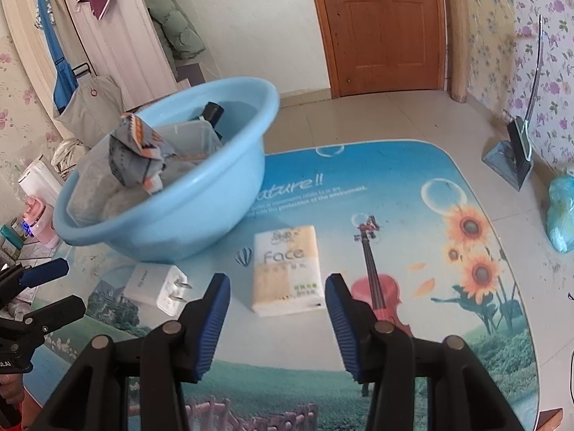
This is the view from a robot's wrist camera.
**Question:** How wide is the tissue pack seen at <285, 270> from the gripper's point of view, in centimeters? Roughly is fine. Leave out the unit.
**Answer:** 4

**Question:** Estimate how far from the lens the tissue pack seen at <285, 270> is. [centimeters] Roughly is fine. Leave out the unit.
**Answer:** 16

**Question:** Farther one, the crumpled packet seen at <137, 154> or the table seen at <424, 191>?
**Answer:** table

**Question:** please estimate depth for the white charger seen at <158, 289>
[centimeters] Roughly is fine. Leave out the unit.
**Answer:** 17

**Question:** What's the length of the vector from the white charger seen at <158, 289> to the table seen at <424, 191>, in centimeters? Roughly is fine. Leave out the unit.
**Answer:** 24

